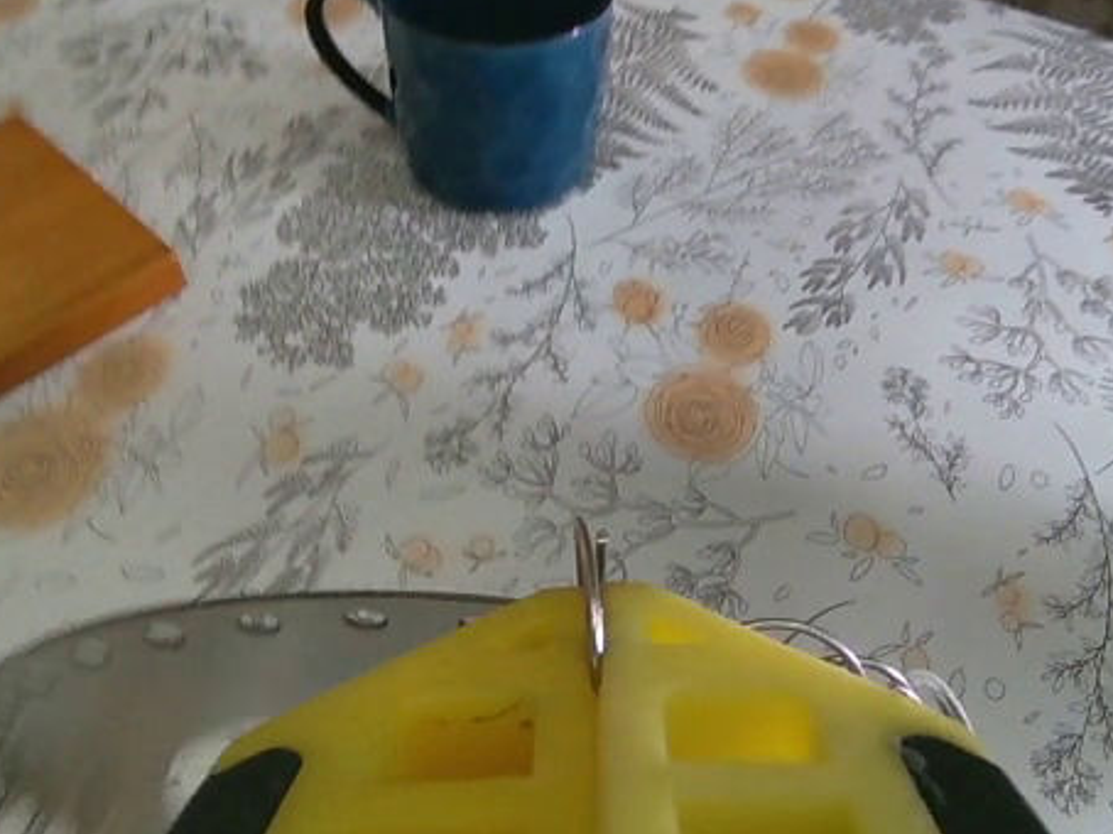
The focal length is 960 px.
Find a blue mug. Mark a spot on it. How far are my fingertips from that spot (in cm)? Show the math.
Where the fingertips would meet: pixel (600, 635), depth ≈ 9.4 cm
Blue mug: pixel (501, 65), depth ≈ 33.2 cm
Forward = object depth − fingertip depth = 33.2 − 9.4 = 23.8 cm
Right of the fingertips ≈ -3.0 cm
Down from the fingertips ≈ -11.1 cm
Total distance = √(forward² + right² + down²) = √(23.8² + (-3.0)² + (-11.1)²) = 26.4 cm
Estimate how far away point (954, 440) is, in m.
0.331
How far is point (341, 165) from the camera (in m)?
0.414
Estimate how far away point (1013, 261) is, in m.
0.394
